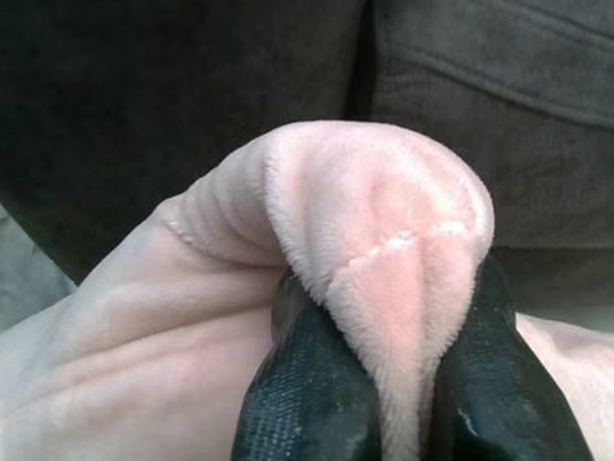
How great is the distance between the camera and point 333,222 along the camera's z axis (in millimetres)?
67

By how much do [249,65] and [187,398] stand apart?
182mm

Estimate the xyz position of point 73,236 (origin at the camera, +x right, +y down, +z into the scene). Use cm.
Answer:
(-14.2, 0.4, 32.9)

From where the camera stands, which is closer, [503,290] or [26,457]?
[503,290]

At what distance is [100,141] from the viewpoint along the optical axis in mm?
270

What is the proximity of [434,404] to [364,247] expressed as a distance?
20mm

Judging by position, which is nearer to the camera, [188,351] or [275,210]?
[275,210]

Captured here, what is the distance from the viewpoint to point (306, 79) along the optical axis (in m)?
0.261

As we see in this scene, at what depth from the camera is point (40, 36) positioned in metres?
0.224

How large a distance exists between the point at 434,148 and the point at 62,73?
8.35 inches

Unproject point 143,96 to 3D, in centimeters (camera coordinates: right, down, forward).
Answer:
(-7.7, -6.4, 25.3)

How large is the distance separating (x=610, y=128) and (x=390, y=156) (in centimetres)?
25.9

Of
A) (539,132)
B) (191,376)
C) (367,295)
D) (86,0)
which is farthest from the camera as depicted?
(539,132)

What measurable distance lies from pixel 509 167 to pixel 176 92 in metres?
0.179

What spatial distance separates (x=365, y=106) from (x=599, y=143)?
0.444ft

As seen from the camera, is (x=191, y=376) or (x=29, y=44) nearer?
(x=191, y=376)

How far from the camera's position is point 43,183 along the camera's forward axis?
0.292m

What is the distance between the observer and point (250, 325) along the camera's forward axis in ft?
0.369

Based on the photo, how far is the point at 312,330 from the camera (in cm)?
6.1

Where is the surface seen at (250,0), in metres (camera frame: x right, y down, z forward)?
(-0.024, -0.100, 0.229)

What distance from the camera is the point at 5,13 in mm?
214

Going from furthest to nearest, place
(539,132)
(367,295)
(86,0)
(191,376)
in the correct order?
(539,132) → (86,0) → (191,376) → (367,295)

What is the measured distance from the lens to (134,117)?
26.1 cm
